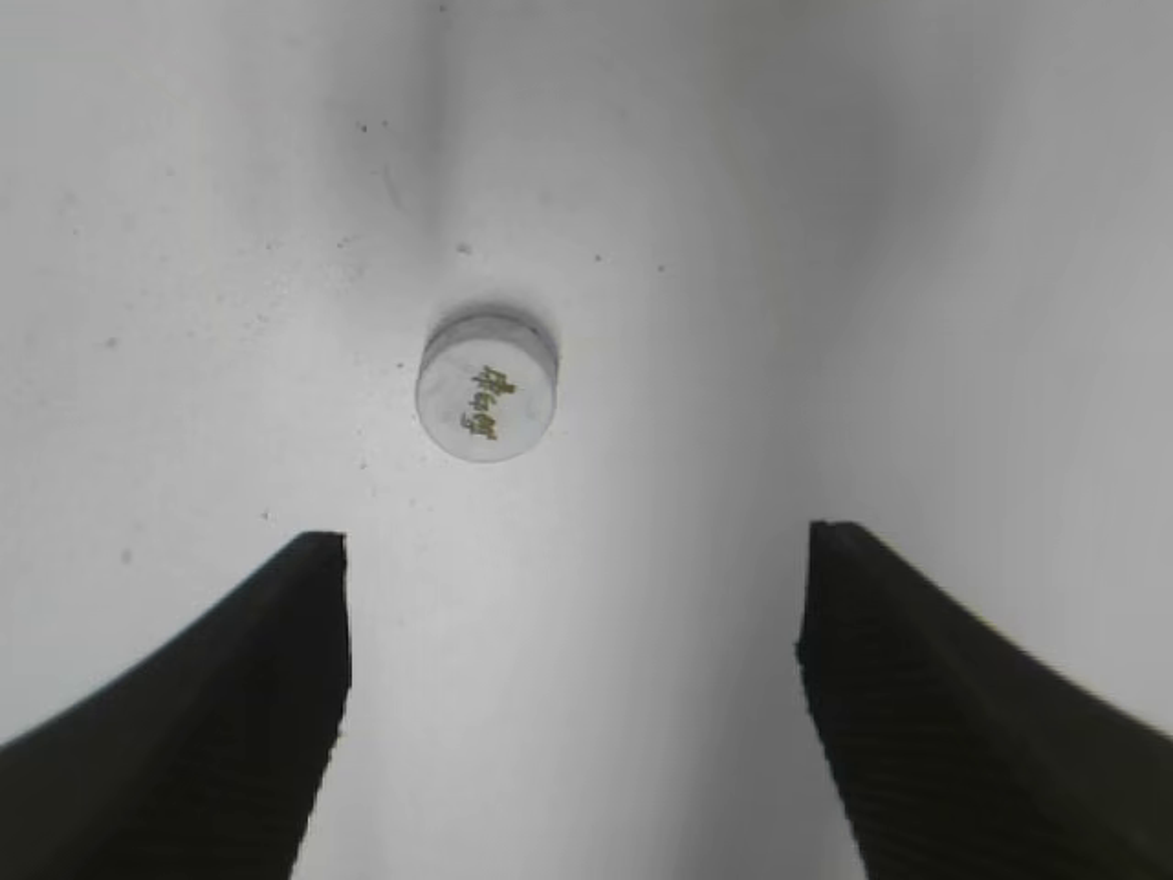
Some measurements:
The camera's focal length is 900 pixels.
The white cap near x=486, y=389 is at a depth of 18.1 cm.
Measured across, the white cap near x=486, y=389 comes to 2.8 cm.
